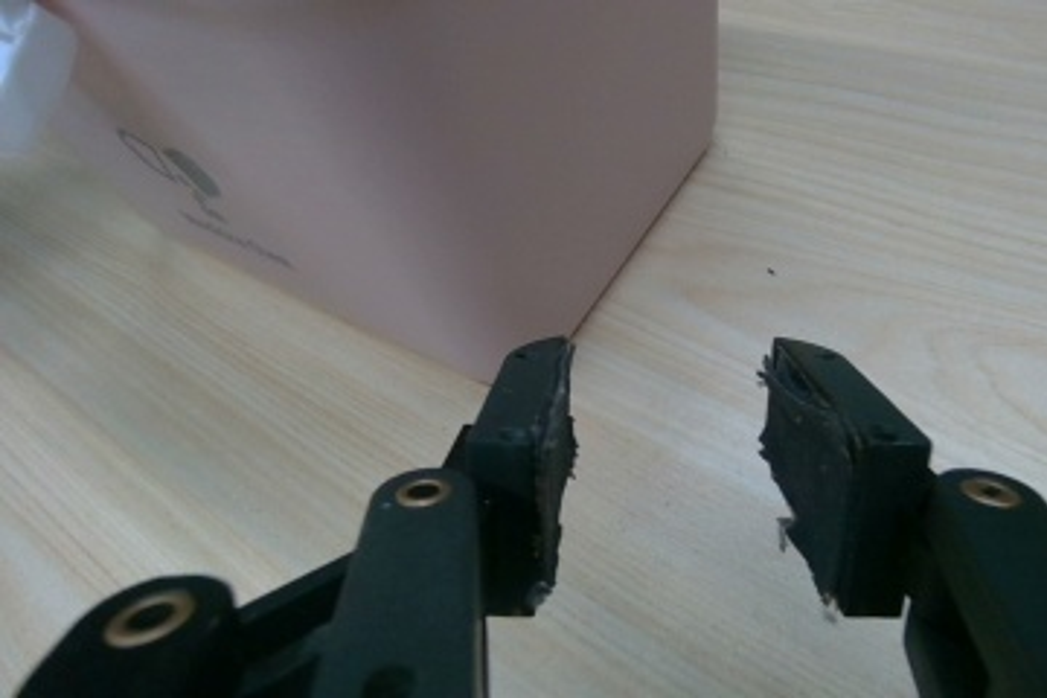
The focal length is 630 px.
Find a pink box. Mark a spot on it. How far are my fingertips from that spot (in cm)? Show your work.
Where the fingertips would meet: at (665, 385), depth ≈ 11.2 cm
Pink box: at (426, 155), depth ≈ 13.1 cm
Forward = object depth − fingertip depth = 13.1 − 11.2 = 1.9 cm
Right of the fingertips ≈ -4.8 cm
Down from the fingertips ≈ -4.7 cm
Distance = √(forward² + right² + down²) = √(1.9² + (-4.8)² + (-4.7)²) = 7.0 cm
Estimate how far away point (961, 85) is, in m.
0.252
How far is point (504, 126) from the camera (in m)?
0.143
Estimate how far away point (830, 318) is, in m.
0.196
